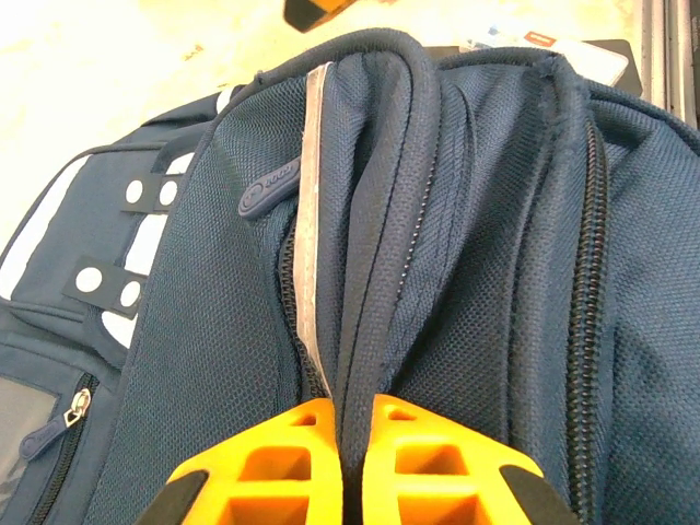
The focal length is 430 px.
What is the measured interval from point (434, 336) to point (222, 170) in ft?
0.273

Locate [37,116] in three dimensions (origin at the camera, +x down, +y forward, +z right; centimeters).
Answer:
(-15.6, 45.2, -32.9)

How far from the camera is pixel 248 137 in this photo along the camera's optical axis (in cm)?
13.0

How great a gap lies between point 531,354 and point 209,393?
0.282ft

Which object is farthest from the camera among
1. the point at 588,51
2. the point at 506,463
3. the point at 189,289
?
the point at 588,51

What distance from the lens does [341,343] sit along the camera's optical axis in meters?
0.078

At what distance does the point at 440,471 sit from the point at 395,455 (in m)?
0.011

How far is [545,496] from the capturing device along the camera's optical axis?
5.6 centimetres

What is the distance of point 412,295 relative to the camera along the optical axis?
87 mm

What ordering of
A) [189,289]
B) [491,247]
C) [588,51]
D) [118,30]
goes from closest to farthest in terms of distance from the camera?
1. [491,247]
2. [189,289]
3. [588,51]
4. [118,30]

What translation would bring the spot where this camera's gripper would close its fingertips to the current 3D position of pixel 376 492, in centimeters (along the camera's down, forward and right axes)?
(-0.3, -3.6, 0.2)

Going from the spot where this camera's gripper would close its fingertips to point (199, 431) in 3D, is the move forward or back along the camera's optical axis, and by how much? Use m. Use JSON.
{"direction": "forward", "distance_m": 0.026}

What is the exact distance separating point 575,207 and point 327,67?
0.067m

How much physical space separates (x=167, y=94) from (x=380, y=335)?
0.452 m

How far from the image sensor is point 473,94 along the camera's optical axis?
0.106m

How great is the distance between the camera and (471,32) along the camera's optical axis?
42.2 cm

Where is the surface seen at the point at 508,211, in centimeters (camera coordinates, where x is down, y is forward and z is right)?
(-1.1, 9.0, 3.4)

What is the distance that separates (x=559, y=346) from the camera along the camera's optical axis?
0.082 meters

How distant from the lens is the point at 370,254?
0.078 m

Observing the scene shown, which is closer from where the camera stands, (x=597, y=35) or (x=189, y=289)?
(x=189, y=289)

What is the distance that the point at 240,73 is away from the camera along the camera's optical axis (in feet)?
1.439

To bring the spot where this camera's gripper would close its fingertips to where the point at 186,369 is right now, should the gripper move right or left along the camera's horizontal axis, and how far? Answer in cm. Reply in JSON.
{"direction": "left", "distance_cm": 4.9}

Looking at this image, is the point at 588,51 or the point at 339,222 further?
the point at 588,51

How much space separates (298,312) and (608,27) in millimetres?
451

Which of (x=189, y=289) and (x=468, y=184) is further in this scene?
(x=189, y=289)

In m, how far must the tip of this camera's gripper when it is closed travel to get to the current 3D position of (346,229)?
0.042

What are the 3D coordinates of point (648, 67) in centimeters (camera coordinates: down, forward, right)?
(-16.8, 36.6, 26.1)
